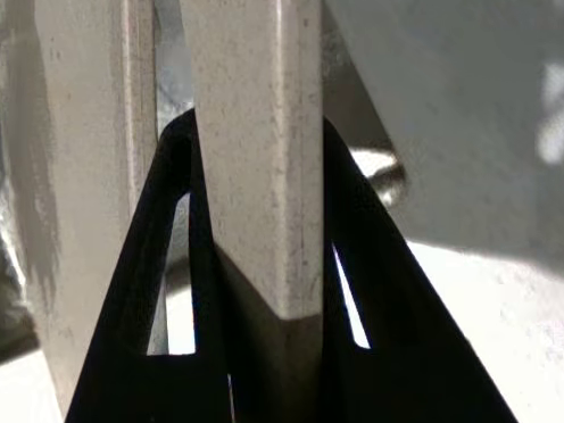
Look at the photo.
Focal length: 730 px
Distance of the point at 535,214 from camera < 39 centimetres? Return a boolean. false
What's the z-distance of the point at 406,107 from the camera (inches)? about 19.6 inches
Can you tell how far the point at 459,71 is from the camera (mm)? about 486 millimetres
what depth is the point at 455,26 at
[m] about 0.483 metres
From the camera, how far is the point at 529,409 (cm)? about 50.0 centimetres
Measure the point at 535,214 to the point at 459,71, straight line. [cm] about 10.2 centimetres
